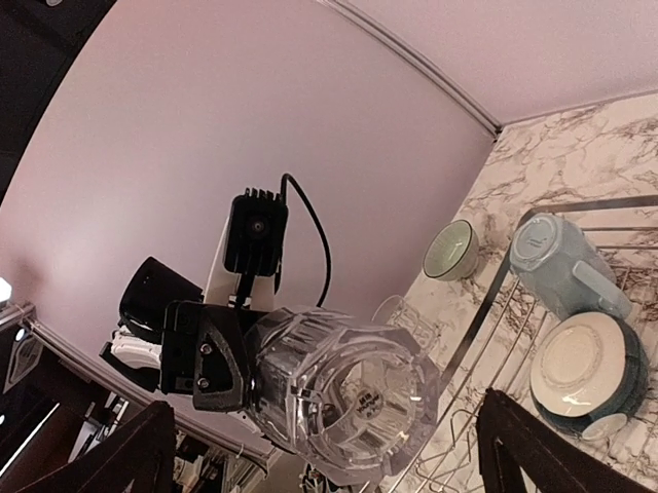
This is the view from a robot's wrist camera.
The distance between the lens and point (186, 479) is 1.127 meters.
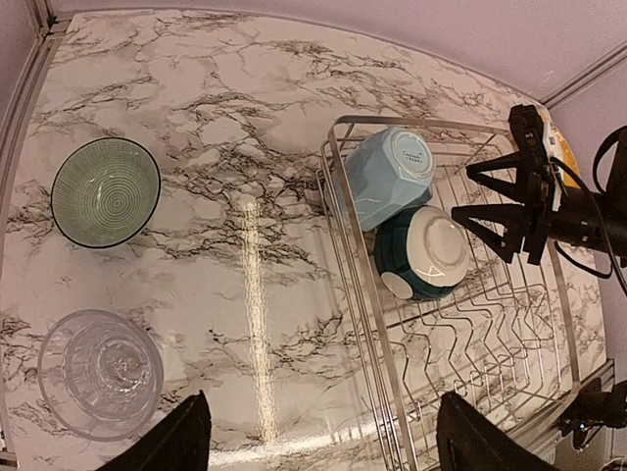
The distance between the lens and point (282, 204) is 0.380 meters.
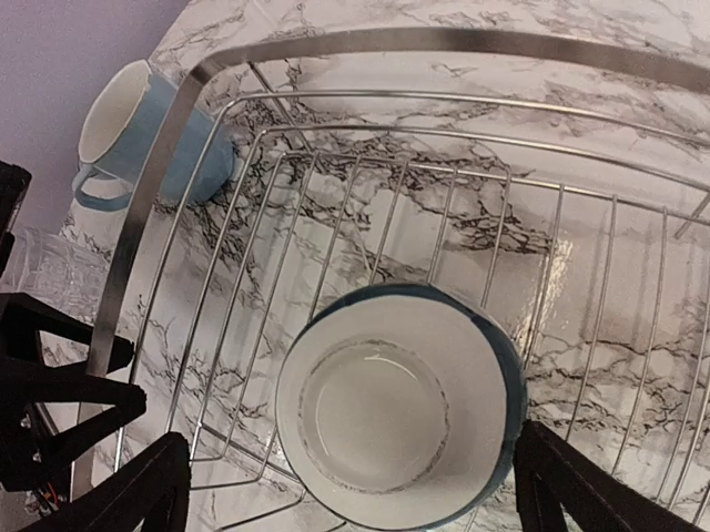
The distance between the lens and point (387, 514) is 0.117 meters.
